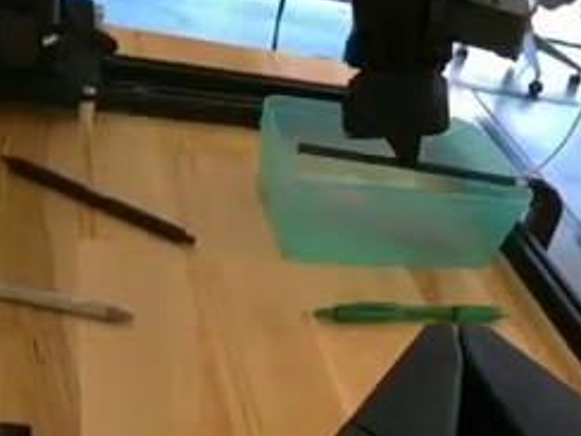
The spot at pixel (29, 39) lies at roughly 59.8 centimetres from the camera.
Seen from the camera, the spot at pixel (70, 103) lies at a depth of 62.1 centimetres.
The spot at pixel (217, 222) sits 54.3 centimetres from the camera.
Subtracting the depth of the spot at pixel (541, 430) from that of the spot at pixel (336, 17) gives 352.9 centimetres.
The spot at pixel (29, 39) and the spot at pixel (303, 258) sit about 26.5 centimetres from each other.
The real-world distance between the spot at pixel (177, 82) and the spot at pixel (336, 17) is approximately 303.7 centimetres.
